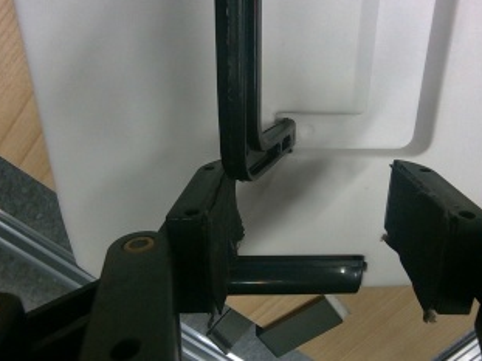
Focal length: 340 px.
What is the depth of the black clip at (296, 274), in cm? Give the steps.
Real size: about 1.7 cm
Opposite edges: (296, 256), (296, 293)
Apparent size = 293 - 256 = 37 px
Depth = focal length * real size / apparent size = 340 * 1.7 / 37 = 15.6 cm
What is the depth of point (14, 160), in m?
0.15
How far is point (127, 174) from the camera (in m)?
0.13
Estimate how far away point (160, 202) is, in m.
0.14
